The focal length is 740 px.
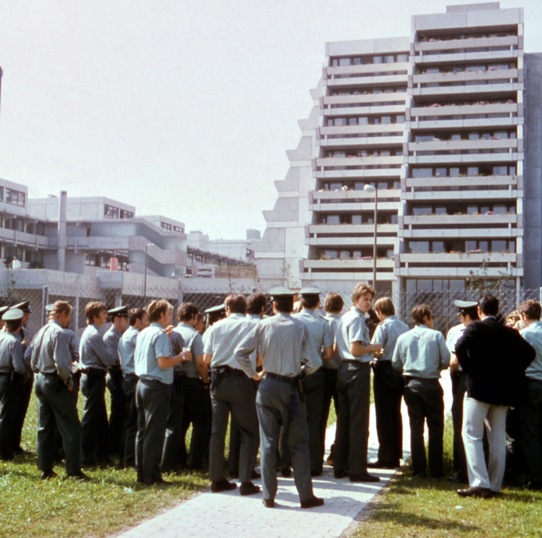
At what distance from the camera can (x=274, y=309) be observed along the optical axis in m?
7.33

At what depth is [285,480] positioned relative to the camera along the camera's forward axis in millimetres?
8436

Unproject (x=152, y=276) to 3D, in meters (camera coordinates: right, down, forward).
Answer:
(-12.79, 0.85, 79.80)

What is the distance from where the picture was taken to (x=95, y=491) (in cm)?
741

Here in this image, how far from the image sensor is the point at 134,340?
9084 millimetres

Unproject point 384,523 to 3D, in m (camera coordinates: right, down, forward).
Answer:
(0.98, 2.20, 6.37)

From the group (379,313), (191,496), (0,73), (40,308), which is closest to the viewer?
(191,496)

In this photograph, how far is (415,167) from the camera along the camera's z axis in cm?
7738

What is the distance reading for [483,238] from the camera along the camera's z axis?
73556 millimetres

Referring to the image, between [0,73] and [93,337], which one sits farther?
[0,73]

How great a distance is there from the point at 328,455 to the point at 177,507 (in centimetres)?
348

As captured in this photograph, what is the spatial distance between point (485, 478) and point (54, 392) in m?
4.53

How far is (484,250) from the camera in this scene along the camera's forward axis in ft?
240

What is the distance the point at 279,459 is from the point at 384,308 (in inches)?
84.9

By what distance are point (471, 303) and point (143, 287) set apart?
64.7 meters

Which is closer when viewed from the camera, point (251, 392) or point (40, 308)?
point (251, 392)

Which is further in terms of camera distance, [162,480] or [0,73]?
[0,73]

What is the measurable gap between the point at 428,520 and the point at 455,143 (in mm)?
72780

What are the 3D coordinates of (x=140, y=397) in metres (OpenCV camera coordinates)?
(-1.37, 1.35, 7.76)

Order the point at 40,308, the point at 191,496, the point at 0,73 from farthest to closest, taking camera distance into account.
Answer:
the point at 40,308
the point at 0,73
the point at 191,496

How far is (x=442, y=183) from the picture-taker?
75557 millimetres

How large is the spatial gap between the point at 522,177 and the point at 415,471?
7117 centimetres

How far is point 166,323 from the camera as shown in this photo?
8189 millimetres
